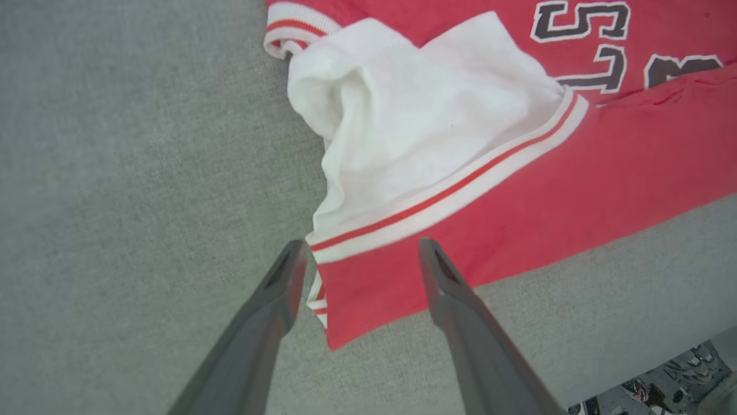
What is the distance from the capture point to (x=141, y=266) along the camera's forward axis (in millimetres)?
147

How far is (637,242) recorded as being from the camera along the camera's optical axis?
17.4 cm

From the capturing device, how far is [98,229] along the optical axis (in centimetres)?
14.5

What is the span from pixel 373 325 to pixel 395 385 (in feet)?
0.14

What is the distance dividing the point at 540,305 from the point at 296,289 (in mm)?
161

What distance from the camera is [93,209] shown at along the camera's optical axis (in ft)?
0.47

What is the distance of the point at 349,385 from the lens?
0.17 m

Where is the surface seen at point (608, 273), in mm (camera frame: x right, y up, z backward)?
(155, -47, -175)

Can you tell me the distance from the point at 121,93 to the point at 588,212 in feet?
0.90

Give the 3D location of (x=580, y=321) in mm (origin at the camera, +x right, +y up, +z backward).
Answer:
(139, -80, -178)

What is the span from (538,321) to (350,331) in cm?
11.9

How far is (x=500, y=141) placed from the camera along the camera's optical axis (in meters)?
0.15

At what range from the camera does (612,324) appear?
18.2 centimetres

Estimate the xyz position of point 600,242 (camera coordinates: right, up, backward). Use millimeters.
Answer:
(147, -27, -173)

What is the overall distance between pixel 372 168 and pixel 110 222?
0.462 feet

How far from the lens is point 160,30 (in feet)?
0.48

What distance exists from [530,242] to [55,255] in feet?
0.87

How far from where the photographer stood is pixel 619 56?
0.16 meters
